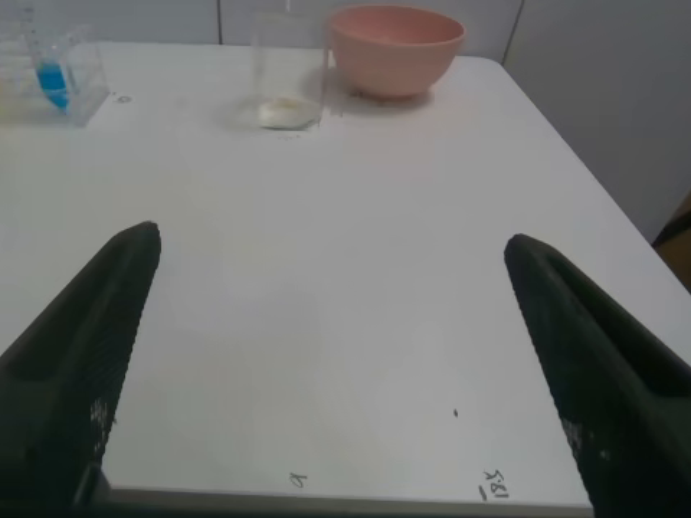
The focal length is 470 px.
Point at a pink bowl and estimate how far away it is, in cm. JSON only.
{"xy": [416, 30], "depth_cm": 55.6}
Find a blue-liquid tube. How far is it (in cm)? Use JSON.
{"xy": [52, 78], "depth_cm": 43.8}
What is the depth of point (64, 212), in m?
0.36
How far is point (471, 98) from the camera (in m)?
0.55
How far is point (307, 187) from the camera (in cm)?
39.5
